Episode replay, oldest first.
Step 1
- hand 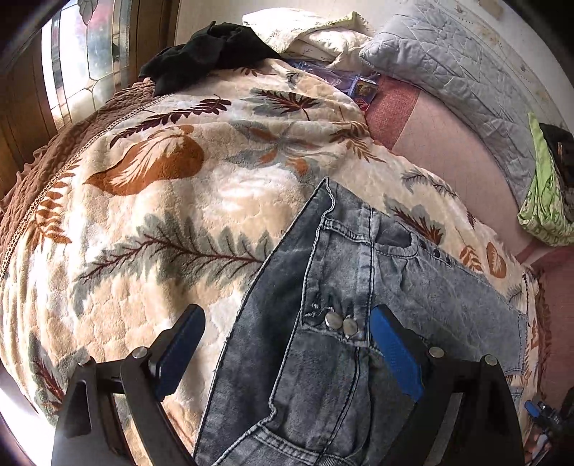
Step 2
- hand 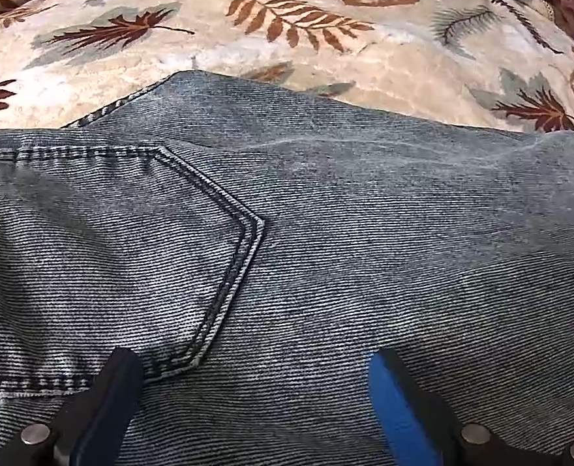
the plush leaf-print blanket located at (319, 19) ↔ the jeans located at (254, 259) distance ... 27.9 cm
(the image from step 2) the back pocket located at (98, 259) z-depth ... 13.0 cm
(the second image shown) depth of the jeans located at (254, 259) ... 14.5 cm
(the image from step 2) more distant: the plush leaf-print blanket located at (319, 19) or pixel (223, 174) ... The plush leaf-print blanket located at (319, 19)
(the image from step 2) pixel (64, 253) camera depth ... 12.6 cm
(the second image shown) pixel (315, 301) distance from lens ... 13.9 cm
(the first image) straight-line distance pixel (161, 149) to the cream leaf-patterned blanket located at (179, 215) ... 8.5 cm
